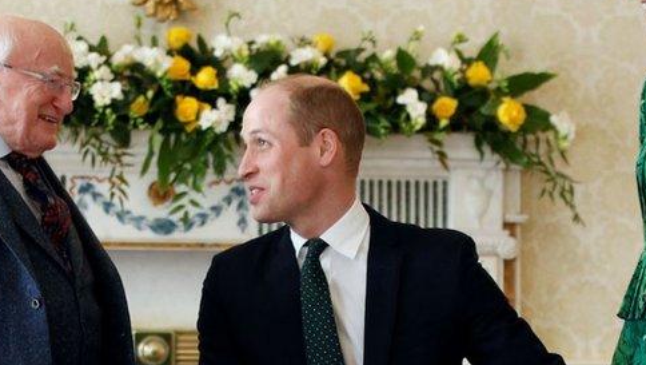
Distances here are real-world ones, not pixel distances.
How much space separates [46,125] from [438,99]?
1982 millimetres

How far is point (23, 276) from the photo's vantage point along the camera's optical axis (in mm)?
2176

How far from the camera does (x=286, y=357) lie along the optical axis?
2.47 metres

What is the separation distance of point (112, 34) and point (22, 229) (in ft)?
7.35

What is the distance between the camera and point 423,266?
8.40 ft

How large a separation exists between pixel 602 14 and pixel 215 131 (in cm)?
131

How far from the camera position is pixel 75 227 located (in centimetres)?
240

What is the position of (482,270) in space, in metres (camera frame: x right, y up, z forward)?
(0.27, -0.15, 2.60)

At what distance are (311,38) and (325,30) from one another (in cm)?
5

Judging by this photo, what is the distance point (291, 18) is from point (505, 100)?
2.30 feet

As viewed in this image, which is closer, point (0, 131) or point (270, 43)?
point (0, 131)

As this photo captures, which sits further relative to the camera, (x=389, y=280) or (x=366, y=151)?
(x=366, y=151)

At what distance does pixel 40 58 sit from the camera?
2363 millimetres

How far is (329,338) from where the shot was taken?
247 centimetres

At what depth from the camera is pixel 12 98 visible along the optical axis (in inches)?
91.9

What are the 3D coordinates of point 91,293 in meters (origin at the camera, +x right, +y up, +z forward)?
(-0.36, -0.17, 2.35)

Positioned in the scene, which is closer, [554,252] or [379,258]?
[379,258]

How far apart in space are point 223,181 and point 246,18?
0.54 m

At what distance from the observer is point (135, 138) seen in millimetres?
4175

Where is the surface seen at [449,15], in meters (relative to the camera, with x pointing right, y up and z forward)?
(0.37, 0.50, 4.54)

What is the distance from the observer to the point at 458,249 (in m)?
2.58
